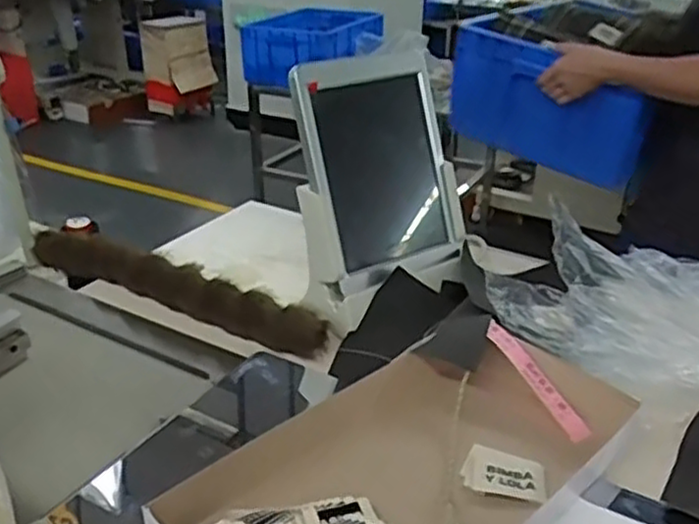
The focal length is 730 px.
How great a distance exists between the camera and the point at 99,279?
751mm

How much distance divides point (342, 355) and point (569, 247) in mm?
235

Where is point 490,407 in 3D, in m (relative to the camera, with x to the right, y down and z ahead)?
(0.108, 0.111, 0.558)

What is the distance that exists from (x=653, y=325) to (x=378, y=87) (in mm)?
305

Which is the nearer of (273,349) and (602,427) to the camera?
(602,427)

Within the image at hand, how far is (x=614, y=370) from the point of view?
56.6 centimetres

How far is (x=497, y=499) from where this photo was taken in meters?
0.478

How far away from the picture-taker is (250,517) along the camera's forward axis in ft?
1.467

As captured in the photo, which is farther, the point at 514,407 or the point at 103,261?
the point at 103,261

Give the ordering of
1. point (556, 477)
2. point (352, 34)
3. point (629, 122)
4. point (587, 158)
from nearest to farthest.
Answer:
point (556, 477)
point (629, 122)
point (587, 158)
point (352, 34)

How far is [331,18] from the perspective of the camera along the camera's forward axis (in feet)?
8.384

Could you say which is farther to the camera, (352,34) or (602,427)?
(352,34)

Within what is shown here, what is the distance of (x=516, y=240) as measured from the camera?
288.6 centimetres

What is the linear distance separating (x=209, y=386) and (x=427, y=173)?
0.911 feet

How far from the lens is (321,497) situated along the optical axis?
47.0 cm

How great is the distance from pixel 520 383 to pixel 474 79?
31.77 inches

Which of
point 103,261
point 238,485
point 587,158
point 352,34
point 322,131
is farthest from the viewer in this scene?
point 352,34

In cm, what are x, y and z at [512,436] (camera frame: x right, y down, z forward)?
(12.1, 12.8, 53.8)

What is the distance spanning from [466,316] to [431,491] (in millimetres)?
171

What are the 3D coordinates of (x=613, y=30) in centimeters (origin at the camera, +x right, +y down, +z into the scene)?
(44.5, -39.0, 123.3)

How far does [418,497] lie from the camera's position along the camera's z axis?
1.566 feet

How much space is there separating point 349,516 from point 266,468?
0.062 m

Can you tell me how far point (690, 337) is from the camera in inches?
23.05
